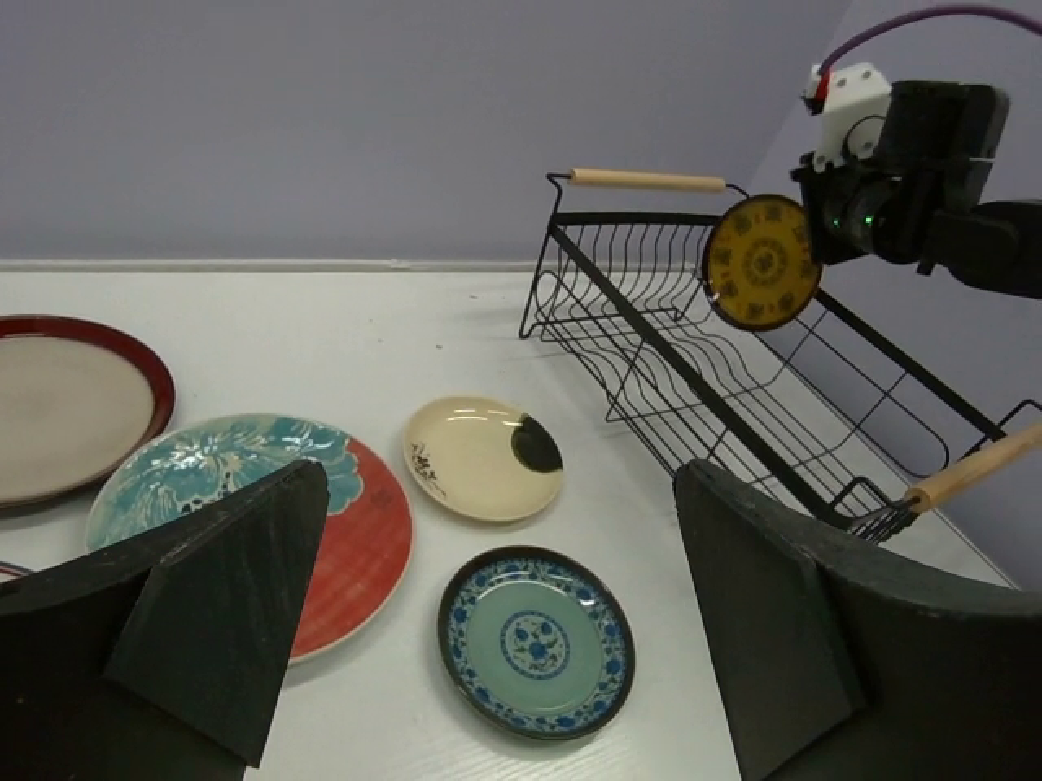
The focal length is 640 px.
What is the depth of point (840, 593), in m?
0.07
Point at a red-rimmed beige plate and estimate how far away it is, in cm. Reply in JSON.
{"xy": [85, 391], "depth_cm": 50.1}
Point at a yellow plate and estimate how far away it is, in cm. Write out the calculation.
Position in the image: (761, 277)
Endpoints: (739, 202), (778, 326)
Apparent size = √((778 - 739)² + (326 - 202)²) = 130 px
True size ≈ 14.1 cm
Distance = focal length × true size / apparent size = 640 × 14.1 / 130 = 69.4 cm
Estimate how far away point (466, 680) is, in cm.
42.7
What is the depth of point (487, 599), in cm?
48.5
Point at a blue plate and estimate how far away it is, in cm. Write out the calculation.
Position in the image: (533, 633)
Endpoints: (463, 570), (612, 719)
Apparent size = √((612 - 463)² + (719 - 570)²) = 211 px
True size ≈ 14.8 cm
Distance = focal length × true size / apparent size = 640 × 14.8 / 211 = 44.9 cm
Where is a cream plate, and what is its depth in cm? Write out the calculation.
Position in the image: (479, 454)
Endpoints: (409, 421), (555, 494)
Apparent size = √((555 - 409)² + (494 - 421)²) = 163 px
True size ≈ 14.9 cm
Distance = focal length × true size / apparent size = 640 × 14.9 / 163 = 58.5 cm
